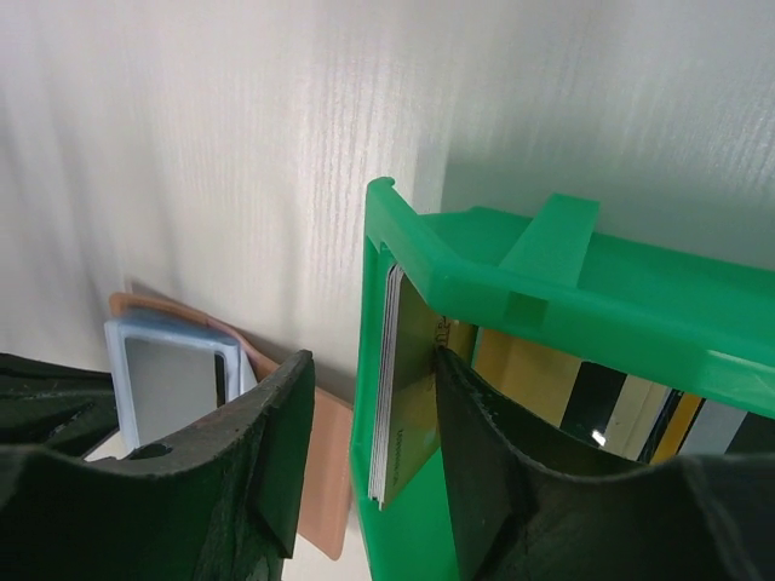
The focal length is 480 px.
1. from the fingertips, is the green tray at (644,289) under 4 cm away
no
